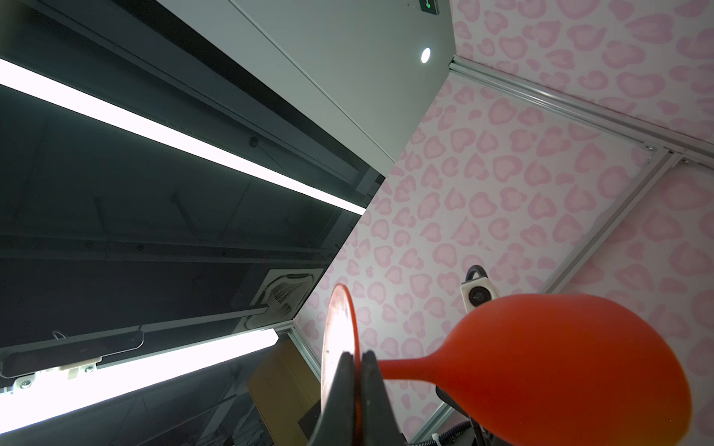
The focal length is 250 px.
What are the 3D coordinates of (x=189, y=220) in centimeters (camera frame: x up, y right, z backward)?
(3.5, -157.2, -236.6)

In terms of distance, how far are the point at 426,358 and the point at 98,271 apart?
2691mm

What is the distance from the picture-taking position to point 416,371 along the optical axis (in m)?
0.118

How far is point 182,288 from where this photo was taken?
8.072 ft

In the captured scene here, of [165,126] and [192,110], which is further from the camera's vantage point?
[192,110]

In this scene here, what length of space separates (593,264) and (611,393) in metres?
0.668

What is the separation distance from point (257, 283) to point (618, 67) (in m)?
2.831

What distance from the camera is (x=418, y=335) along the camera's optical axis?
75.7cm

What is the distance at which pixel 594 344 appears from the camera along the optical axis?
105 millimetres

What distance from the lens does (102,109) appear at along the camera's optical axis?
108.7 centimetres

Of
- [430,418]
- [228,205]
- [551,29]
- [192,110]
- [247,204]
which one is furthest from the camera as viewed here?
[247,204]

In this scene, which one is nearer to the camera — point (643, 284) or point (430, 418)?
point (643, 284)

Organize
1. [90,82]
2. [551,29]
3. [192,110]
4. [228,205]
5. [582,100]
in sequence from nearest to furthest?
[551,29] → [582,100] → [90,82] → [192,110] → [228,205]

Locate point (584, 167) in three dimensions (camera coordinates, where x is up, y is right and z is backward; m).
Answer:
(0.132, 0.560, -0.609)

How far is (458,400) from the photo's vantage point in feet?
0.384

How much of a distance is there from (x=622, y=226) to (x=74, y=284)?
9.838ft

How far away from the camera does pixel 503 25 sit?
581 mm

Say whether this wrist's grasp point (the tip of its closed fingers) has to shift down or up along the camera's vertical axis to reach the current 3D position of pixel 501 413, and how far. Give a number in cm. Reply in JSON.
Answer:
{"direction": "down", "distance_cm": 2.7}

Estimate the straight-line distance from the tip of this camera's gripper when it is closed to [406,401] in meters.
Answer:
0.803

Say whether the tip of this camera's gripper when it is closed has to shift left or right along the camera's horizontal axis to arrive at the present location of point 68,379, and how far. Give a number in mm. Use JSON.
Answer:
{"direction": "left", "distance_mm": 490}

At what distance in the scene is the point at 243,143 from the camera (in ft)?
7.638

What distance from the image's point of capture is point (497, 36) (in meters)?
0.614

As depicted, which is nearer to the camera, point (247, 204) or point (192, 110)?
point (192, 110)

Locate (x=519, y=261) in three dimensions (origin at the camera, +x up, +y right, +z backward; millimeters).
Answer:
(-90, 433, -656)

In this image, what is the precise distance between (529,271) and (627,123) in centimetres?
37.4

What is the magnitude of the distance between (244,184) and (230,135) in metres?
0.544

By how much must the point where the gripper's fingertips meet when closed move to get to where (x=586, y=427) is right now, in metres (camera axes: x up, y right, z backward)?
(-0.024, 0.092, -0.003)
